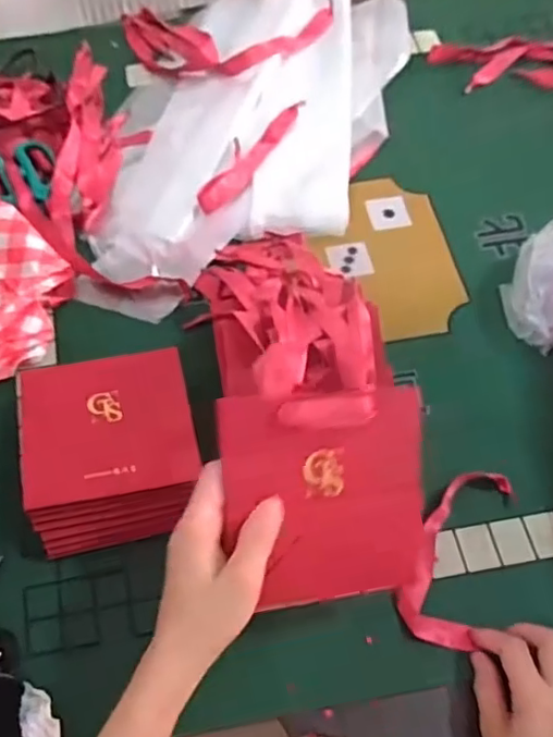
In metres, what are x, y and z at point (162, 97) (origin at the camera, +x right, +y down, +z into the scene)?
(-0.135, -0.305, 0.828)

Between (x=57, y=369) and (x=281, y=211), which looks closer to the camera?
(x=57, y=369)

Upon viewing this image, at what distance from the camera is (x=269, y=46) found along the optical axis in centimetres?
86.2

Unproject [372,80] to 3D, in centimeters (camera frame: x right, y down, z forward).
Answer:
(11.2, -32.7, 83.9)

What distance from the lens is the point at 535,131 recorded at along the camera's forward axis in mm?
814

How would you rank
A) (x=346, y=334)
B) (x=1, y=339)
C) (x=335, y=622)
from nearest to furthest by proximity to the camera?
(x=335, y=622) < (x=346, y=334) < (x=1, y=339)

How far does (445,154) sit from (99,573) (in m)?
0.600

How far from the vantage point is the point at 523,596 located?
0.515 m

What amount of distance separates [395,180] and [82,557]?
53.0 centimetres

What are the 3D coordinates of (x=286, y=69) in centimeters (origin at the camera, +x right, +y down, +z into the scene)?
(1.1, -33.9, 83.9)

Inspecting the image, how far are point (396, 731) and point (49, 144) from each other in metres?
0.697

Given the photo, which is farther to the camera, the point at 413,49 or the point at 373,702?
the point at 413,49

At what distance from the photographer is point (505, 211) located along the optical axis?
0.749m

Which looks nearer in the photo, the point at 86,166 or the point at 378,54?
the point at 86,166

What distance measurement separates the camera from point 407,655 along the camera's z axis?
18.83 inches

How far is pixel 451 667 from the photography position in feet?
1.538

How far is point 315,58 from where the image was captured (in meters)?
0.848

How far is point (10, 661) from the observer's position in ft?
1.517

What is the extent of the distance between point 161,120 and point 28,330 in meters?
0.314

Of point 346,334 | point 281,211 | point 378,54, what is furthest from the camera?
point 378,54

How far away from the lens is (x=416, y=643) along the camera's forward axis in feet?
1.578

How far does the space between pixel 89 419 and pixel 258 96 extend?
47.1cm

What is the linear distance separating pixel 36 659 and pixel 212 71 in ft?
2.294
